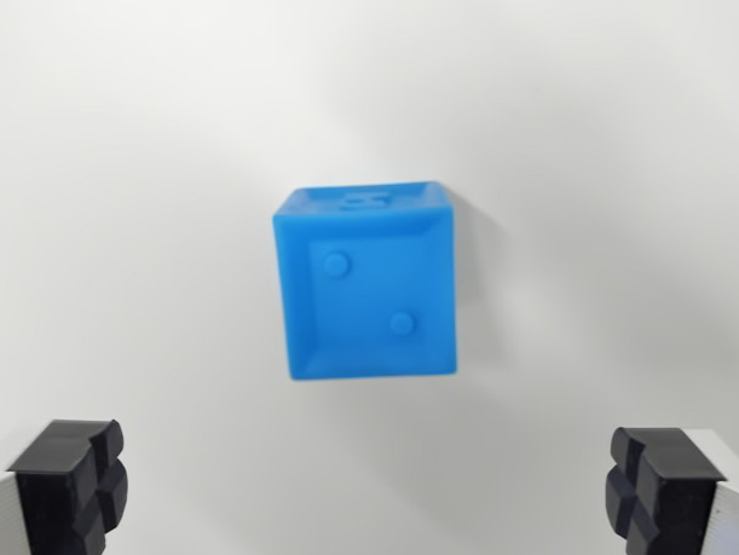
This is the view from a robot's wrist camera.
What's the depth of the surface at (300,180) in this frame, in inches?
8.9 inches.
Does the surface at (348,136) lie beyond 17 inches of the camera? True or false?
False.
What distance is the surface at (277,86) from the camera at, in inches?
8.5 inches.
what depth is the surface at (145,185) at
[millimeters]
227 millimeters.
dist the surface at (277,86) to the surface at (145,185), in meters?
0.061 meters.
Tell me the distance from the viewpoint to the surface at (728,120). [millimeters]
218 millimeters.
